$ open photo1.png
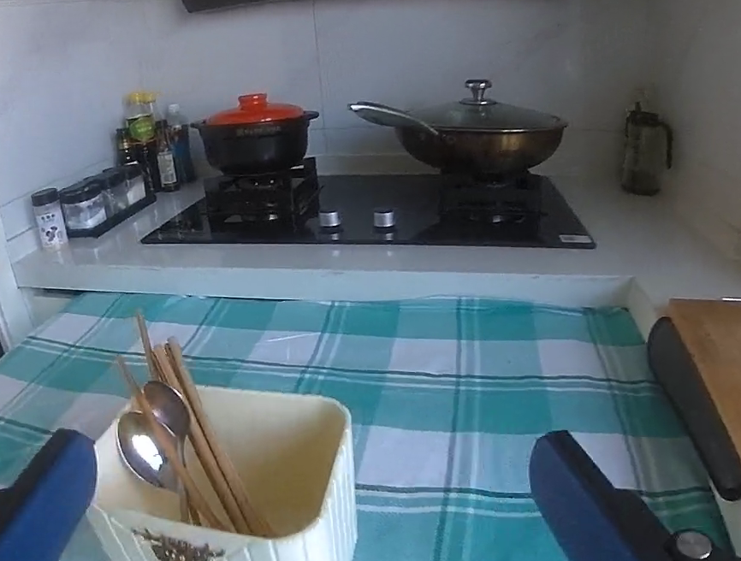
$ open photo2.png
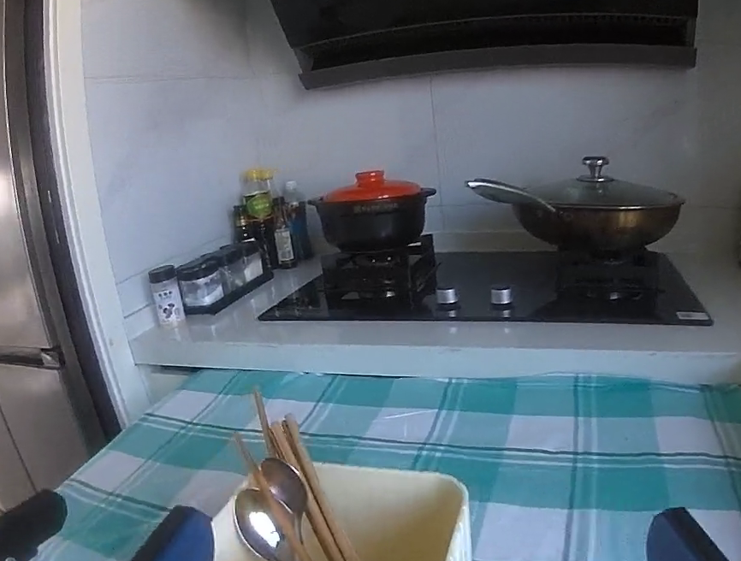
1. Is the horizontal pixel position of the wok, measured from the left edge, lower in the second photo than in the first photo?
no
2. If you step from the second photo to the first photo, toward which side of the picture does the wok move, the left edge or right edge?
left edge
